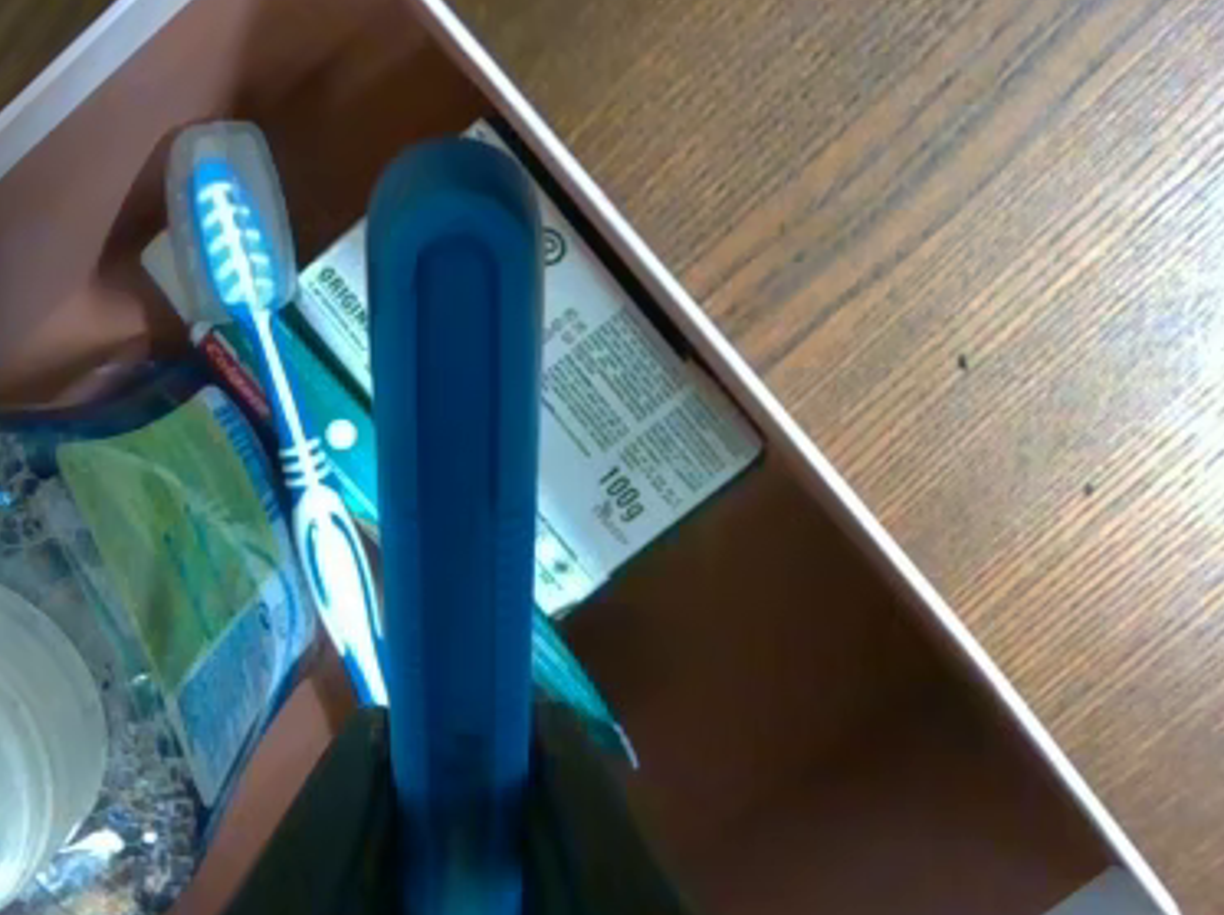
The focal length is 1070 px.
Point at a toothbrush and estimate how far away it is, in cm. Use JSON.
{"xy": [231, 244], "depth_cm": 19.5}
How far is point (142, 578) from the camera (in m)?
0.157
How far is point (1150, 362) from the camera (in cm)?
22.4
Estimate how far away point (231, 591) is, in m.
0.184
